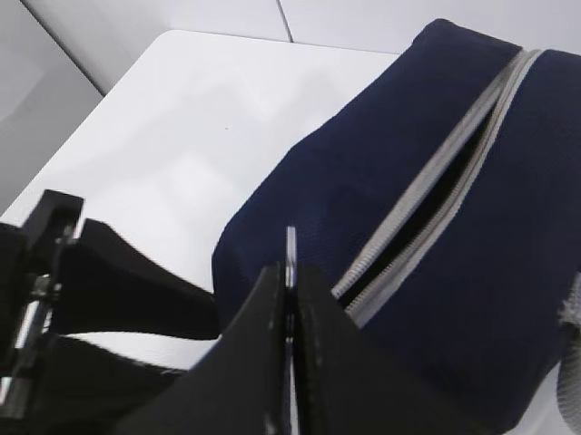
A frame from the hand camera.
foreground pick, the surface at (203,241) vs the surface at (198,39): The surface at (203,241)
farther-by the surface at (150,84) vs the surface at (271,285): 58cm
direct distance the surface at (306,53)–the surface at (312,301): 56cm
the surface at (271,285)–the surface at (57,72) distance: 114cm
